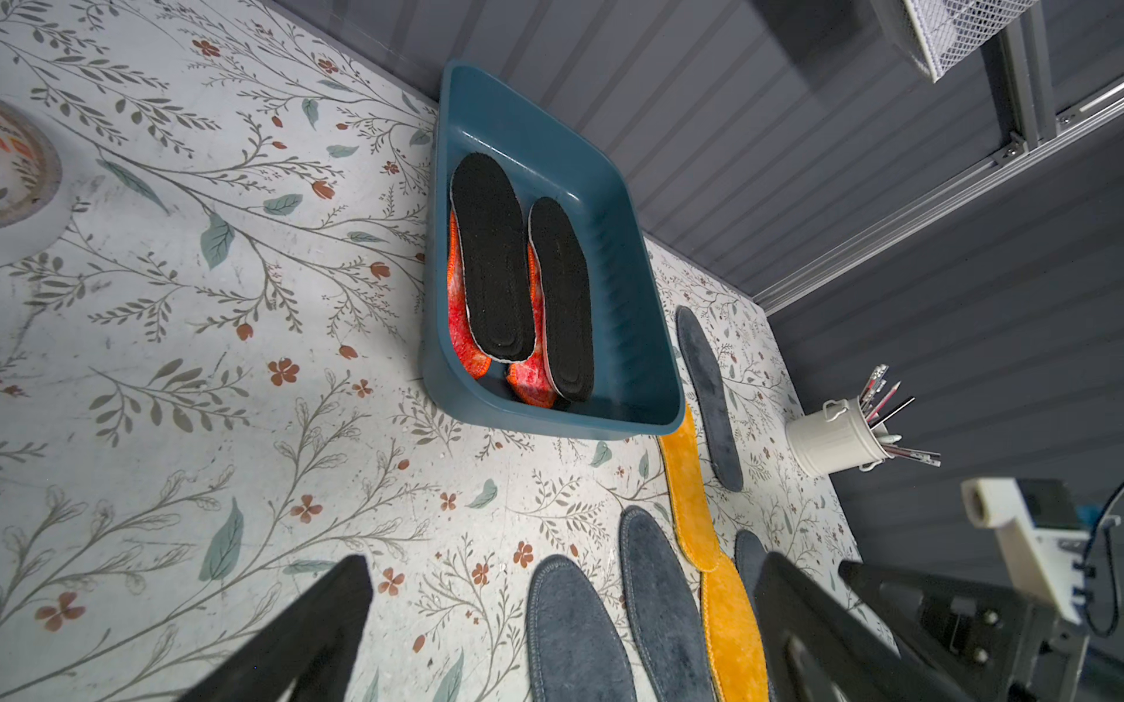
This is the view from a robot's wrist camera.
Set the gripper width for the white pencil bucket near (833, 442): how wide is it? I need it in centimeters.
11.2 cm
What's the camera's distance to the black insole near (486, 206)? I need it in centimeters.
38.3 cm
What distance is the white pencil bucket near (833, 442) from the camera at? I need it in centimeters.
59.9 cm
